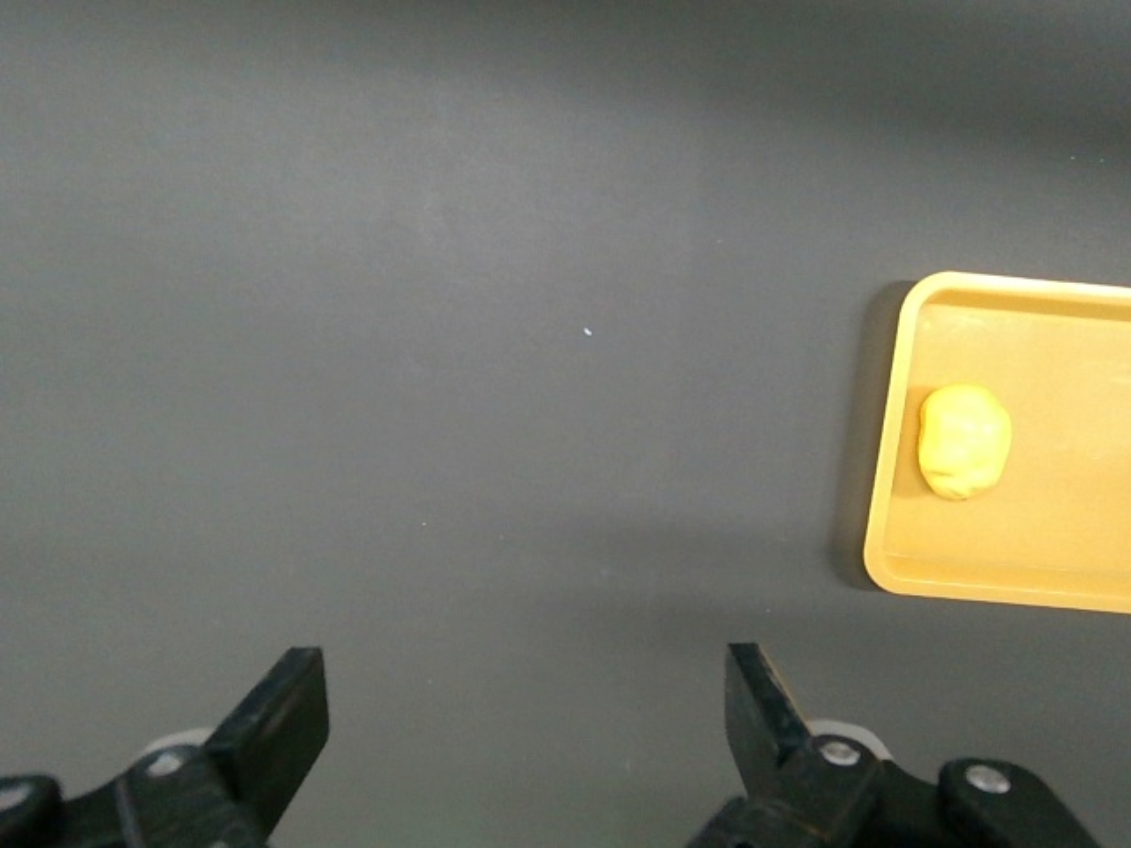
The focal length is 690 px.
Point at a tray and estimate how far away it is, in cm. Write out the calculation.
Location: (1043, 539)
Edge pixels: (995, 599), (1022, 279)
Apparent size = sqrt((1022 - 995)^2 + (599 - 279)^2) = 321 px
Physical size ≈ 26.3 cm
Depth = focal length * physical size / apparent size = 690 * 26.3 / 321 = 56.5 cm
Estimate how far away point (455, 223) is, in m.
0.556
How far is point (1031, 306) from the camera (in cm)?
54.7
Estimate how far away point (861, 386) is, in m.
0.571
